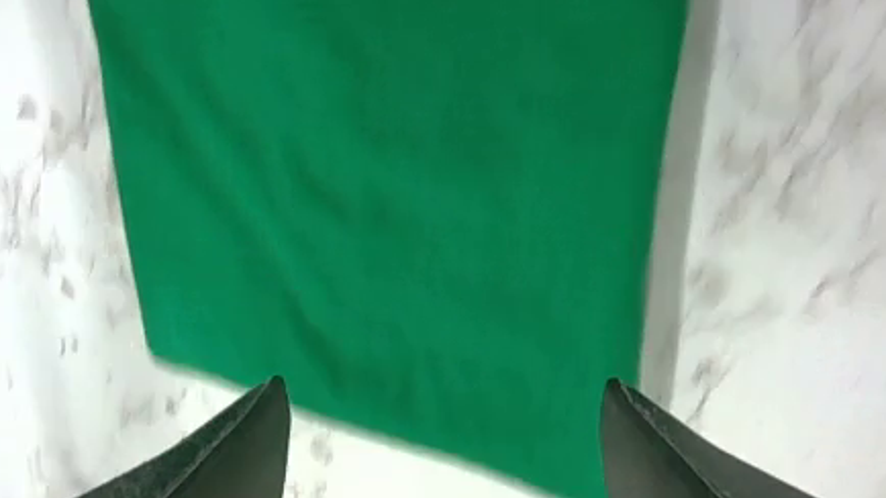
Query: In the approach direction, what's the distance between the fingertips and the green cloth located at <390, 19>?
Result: The fingertips would draw level with the green cloth after a forward move of 0.146 m.
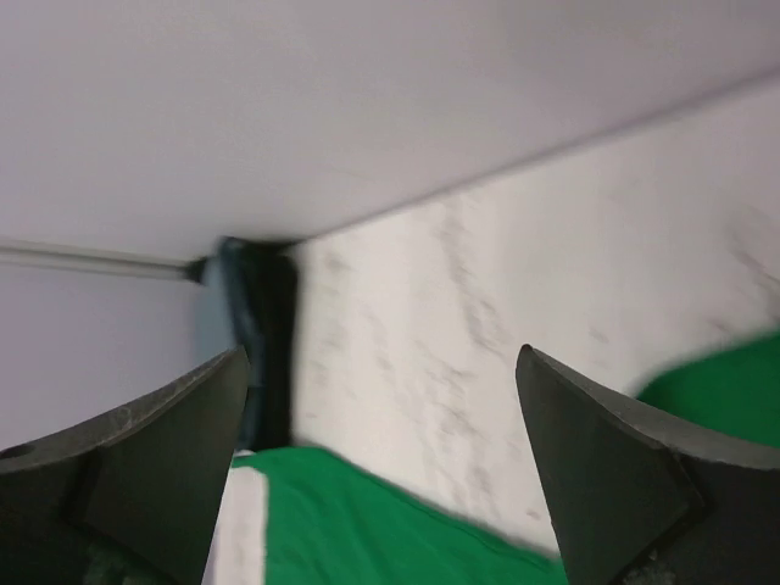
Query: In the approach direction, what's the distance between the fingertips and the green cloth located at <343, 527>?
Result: The fingertips would draw level with the green cloth located at <343, 527> after a forward move of 0.024 m.
